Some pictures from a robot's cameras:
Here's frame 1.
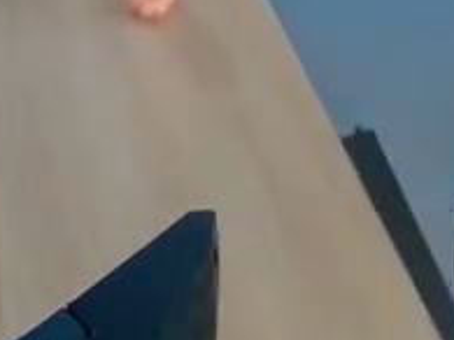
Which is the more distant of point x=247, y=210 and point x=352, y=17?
Looks like point x=352, y=17.
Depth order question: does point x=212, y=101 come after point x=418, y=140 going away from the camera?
no
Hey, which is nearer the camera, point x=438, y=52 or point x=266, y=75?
Looks like point x=266, y=75.
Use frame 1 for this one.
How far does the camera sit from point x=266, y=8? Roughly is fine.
34 centimetres or so.
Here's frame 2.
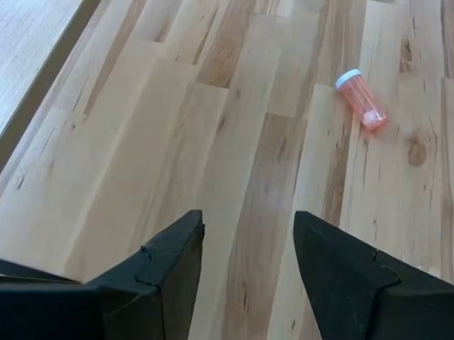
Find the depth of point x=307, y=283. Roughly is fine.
Its depth is about 9 centimetres.
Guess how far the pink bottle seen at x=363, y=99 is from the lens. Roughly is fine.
30 centimetres.
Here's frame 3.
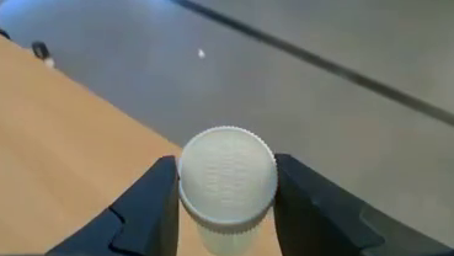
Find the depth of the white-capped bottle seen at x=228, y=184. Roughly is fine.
I'd estimate 10 centimetres.
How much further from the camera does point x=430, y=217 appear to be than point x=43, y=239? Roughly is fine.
Something like 118 centimetres.
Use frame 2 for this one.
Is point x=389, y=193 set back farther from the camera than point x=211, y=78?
no
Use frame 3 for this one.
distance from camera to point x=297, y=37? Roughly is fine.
Around 201 centimetres.
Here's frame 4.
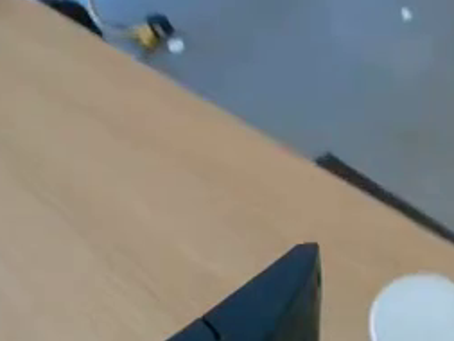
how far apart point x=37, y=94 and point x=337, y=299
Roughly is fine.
About 19 centimetres apart.
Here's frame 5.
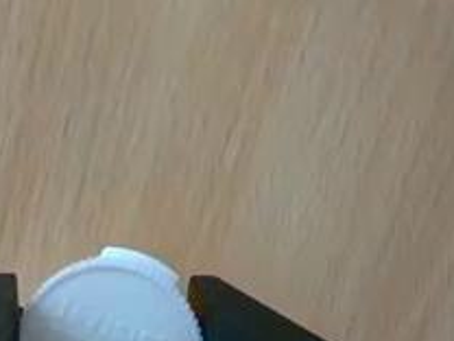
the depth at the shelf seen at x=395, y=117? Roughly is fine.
Somewhere near 16 centimetres.
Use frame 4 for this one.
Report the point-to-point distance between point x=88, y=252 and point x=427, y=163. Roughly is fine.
roughly 126 centimetres
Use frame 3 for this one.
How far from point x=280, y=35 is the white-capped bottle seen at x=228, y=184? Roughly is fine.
About 200 centimetres, straight-line.
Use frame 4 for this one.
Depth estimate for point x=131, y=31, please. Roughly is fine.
Maybe 195 centimetres.
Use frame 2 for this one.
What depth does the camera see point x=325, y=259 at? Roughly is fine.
The depth is 8 centimetres.
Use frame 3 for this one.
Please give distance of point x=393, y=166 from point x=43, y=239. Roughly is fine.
~149 centimetres
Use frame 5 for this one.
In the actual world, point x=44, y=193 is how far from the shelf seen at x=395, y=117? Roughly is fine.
They're about 8 centimetres apart.
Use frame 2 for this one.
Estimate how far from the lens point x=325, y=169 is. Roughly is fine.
Somewhere near 29 centimetres.
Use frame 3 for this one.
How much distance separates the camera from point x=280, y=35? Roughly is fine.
Looks like 202 centimetres.
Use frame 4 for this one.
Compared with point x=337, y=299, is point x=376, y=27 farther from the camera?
yes
